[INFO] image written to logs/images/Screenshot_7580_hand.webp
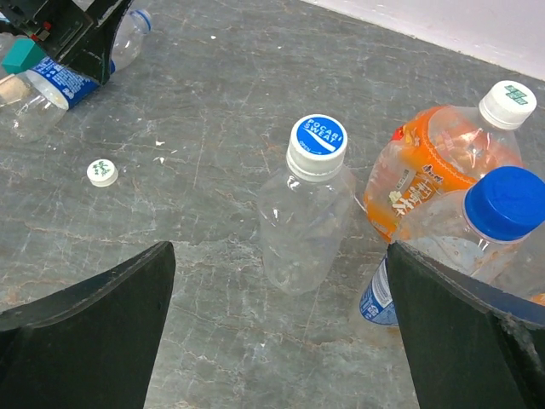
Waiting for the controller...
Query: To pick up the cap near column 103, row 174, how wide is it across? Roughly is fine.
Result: around 0.03 m
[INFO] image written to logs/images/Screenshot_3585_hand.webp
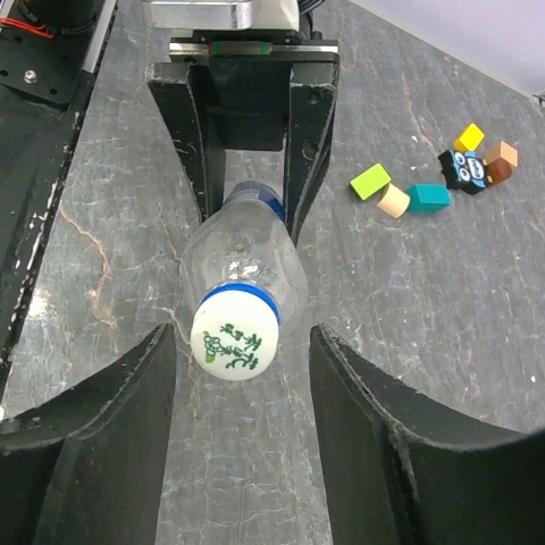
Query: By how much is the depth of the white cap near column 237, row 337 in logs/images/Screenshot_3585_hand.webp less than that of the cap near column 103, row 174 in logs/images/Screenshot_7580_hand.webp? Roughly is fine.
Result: 0.23 m
